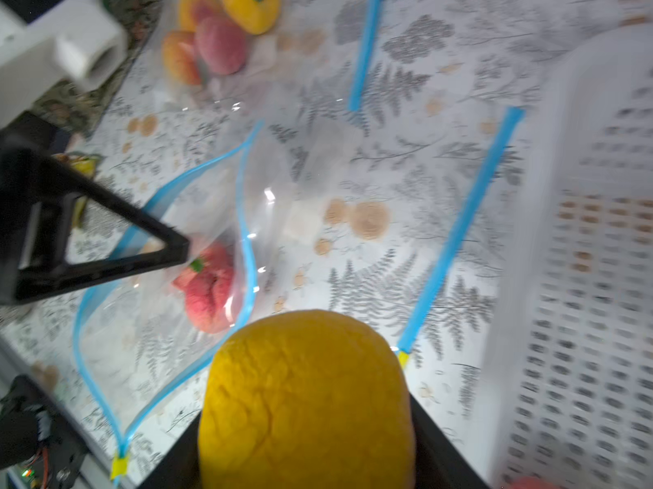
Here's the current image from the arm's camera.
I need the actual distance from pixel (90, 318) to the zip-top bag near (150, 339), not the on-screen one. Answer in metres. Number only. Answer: 0.132
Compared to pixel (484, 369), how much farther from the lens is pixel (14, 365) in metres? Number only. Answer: 0.187
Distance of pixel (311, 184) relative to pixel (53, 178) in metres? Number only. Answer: 0.239
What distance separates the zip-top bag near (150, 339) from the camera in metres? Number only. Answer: 0.352
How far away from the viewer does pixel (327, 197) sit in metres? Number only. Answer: 0.316
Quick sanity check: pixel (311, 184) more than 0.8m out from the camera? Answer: no
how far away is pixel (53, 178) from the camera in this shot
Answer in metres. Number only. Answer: 0.115
